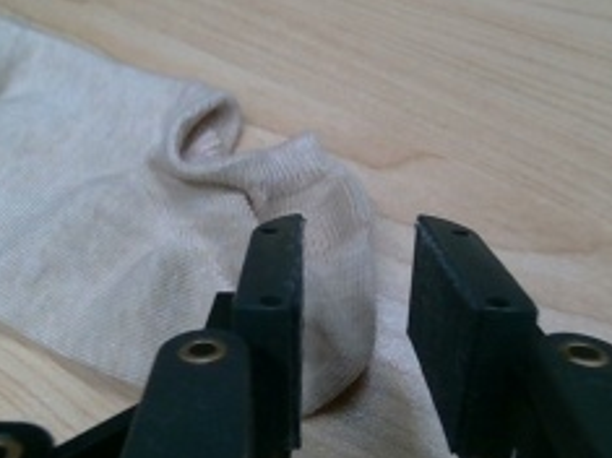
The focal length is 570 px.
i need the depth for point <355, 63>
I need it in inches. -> Around 7.0 in.
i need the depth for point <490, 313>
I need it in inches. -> Around 2.8 in.
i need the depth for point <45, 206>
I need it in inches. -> Around 5.4 in.
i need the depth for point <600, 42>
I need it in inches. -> Around 7.1 in.
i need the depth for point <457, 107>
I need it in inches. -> Around 6.5 in.
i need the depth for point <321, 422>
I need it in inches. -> Around 4.5 in.
